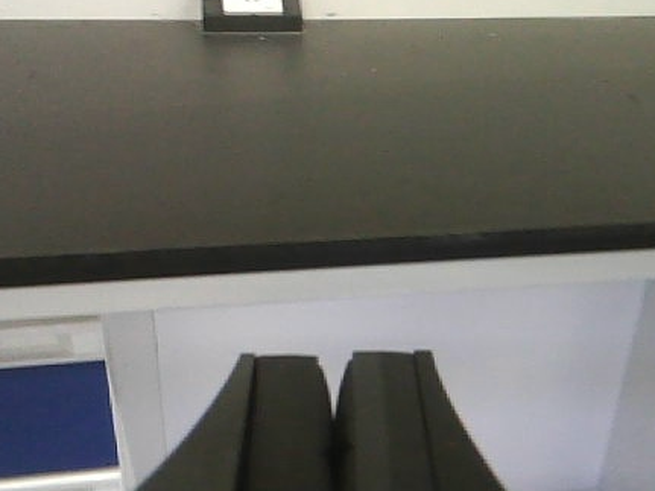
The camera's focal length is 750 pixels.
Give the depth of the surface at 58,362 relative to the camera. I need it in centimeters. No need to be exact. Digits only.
57
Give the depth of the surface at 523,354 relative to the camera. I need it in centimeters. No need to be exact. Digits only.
109
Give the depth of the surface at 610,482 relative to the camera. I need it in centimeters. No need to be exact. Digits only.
121
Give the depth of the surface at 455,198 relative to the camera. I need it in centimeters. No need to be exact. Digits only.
59
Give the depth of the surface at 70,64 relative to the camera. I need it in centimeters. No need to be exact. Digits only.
91
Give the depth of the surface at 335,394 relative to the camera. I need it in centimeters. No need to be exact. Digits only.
107
